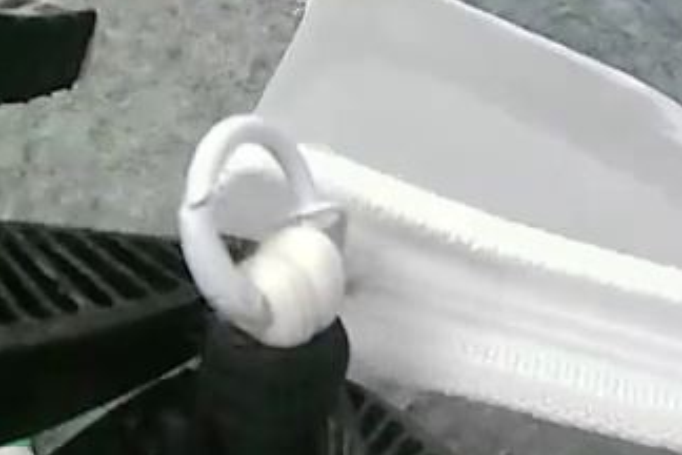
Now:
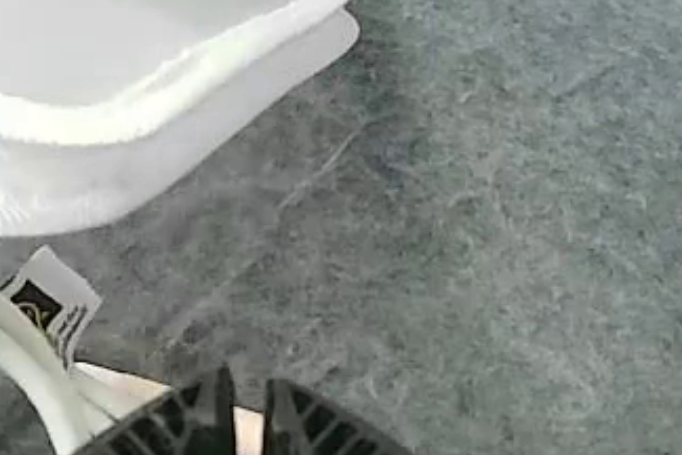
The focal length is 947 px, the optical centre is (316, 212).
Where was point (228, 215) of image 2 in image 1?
hidden
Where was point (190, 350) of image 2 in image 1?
hidden
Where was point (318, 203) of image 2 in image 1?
hidden
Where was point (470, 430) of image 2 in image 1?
out of view
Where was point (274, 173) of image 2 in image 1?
hidden
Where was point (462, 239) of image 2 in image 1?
out of view
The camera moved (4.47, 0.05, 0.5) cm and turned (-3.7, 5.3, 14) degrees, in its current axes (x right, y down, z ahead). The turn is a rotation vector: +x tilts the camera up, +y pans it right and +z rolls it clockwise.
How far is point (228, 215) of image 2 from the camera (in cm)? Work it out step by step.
Same point in image 1: hidden, so can't triangulate
Estimated depth ≈ 27.2 cm
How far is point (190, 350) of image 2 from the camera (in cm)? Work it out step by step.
Same point in image 1: hidden, so can't triangulate
Estimated depth ≈ 25.2 cm
